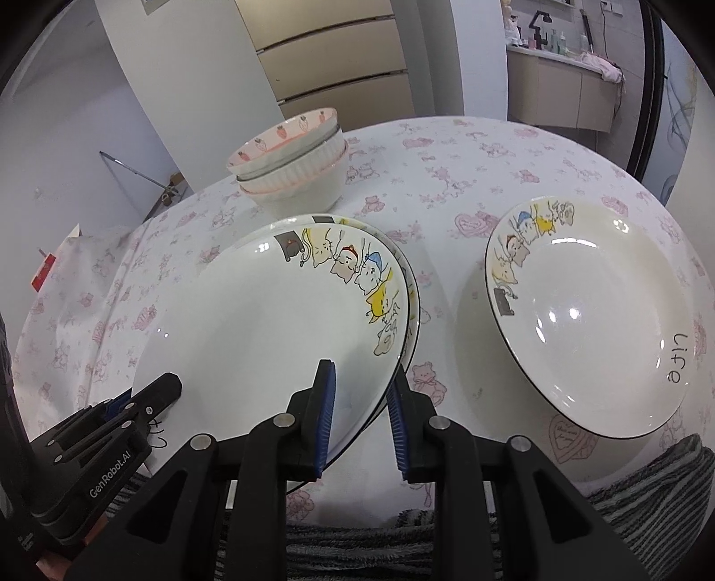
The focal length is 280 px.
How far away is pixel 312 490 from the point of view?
0.133 metres

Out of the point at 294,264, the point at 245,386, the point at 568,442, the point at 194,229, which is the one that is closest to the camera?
the point at 568,442

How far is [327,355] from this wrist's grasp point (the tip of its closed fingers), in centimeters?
3.9

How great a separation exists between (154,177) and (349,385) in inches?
142.11

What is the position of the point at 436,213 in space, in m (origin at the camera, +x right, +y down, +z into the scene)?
(0.076, -0.083, 0.247)

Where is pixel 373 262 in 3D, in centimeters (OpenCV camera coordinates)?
(1.0, -2.2, 16.5)

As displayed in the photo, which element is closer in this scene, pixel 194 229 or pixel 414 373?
pixel 414 373

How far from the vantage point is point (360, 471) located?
136 mm

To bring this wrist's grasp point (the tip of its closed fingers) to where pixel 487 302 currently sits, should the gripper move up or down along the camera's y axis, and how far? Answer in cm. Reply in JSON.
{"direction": "up", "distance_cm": 3.4}

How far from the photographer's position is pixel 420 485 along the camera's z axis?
0.409ft

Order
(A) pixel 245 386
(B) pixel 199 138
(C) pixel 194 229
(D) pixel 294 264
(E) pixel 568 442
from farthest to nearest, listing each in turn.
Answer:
1. (B) pixel 199 138
2. (C) pixel 194 229
3. (D) pixel 294 264
4. (A) pixel 245 386
5. (E) pixel 568 442

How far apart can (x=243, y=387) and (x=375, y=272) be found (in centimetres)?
11.6

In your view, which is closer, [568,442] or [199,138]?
[568,442]

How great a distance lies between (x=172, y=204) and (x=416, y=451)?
3215 millimetres

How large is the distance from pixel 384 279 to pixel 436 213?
13.1cm

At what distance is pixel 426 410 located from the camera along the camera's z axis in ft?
0.282

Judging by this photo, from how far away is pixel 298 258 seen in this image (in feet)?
0.685

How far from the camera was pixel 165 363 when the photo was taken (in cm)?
17.0

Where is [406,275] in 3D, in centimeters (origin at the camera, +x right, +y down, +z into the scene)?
(2.7, -1.3, 14.8)

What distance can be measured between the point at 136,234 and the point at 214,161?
1376 mm

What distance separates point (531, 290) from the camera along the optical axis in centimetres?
17.6

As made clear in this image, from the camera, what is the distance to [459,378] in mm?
156

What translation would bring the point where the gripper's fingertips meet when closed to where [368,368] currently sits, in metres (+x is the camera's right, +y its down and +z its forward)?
(0.005, -0.002, 0.006)

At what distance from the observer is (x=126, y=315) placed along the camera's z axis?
289mm

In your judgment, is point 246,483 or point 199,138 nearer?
point 246,483

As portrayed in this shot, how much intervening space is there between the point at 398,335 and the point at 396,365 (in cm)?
1.9

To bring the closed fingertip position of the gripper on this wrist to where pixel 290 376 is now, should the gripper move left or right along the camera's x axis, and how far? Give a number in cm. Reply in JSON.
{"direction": "left", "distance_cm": 4.3}
